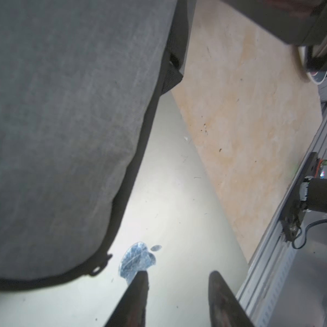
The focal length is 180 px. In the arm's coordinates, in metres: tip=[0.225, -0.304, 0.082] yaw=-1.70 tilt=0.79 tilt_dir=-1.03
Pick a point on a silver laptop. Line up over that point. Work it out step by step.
Silver laptop: pixel (159, 212)
Where the gripper would land: (126, 240)
Error right in the image ~ 0.030 m
Error up in the image ~ 0.016 m
Image right, in the arm's axes = (cos(yaw), sin(yaw)) = (cos(-1.70), sin(-1.70)) = (-0.129, -0.992)
Image up, in the arm's axes = (-sin(yaw), cos(yaw)) = (0.992, -0.129)
Move = error right * image right + error up * image up = 0.030 * (-0.129, -0.992) + 0.016 * (0.992, -0.129) = (0.012, -0.032) m
New position = tip + move = (0.225, -0.304) + (0.012, -0.032) = (0.237, -0.336) m
Length of the move = sqrt(0.012**2 + (-0.032)**2) = 0.034 m
Lined up before the move (within 0.02 m)? 0.034 >= 0.02, so no
